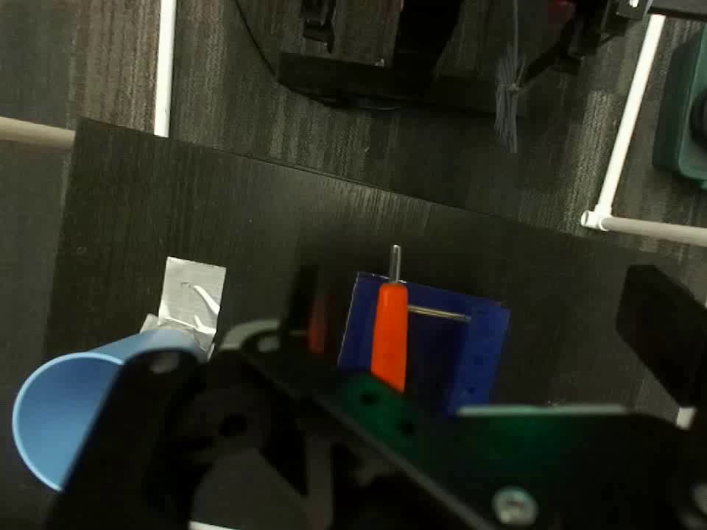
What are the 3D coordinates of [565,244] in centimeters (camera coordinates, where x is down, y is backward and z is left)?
(-1.8, -46.6, -18.7)

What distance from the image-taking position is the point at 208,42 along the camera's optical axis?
4.315 feet

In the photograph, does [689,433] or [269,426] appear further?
[269,426]

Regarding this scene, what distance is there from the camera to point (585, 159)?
1305 millimetres

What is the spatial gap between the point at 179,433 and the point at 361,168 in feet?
4.164

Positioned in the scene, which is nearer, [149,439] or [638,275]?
[149,439]

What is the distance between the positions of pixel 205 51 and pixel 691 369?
137.8cm

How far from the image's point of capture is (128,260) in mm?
491

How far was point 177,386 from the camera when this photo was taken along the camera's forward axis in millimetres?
98

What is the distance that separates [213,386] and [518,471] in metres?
0.063

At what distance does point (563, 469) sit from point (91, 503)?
66 mm

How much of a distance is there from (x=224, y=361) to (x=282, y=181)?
0.377 meters

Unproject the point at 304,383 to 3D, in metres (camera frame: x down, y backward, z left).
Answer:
(0.021, -0.096, 0.009)

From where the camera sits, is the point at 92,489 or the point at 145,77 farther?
the point at 145,77

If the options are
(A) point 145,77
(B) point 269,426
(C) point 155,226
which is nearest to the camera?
(B) point 269,426

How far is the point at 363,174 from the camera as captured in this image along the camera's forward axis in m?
1.331

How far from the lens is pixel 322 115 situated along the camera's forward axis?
4.338 feet

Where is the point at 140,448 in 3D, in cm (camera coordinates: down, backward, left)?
(2.8, -8.3, 3.2)

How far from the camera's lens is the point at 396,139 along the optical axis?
1320 mm

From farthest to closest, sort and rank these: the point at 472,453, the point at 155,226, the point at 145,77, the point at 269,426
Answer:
the point at 145,77 → the point at 155,226 → the point at 269,426 → the point at 472,453

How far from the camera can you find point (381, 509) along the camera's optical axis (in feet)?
0.244

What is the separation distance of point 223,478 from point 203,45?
3.719 ft

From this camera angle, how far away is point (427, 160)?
1.321 meters
